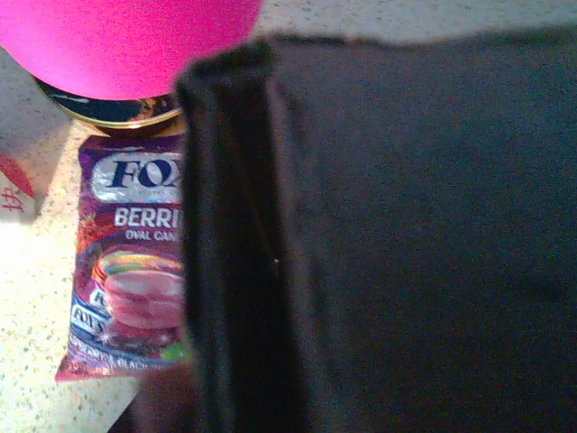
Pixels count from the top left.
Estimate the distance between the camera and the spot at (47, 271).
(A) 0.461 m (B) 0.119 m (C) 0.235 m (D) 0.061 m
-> (C)
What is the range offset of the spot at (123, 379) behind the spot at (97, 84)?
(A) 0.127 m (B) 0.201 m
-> (A)
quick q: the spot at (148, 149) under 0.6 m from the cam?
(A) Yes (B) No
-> (A)
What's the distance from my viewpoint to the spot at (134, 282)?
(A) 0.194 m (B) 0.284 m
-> (A)
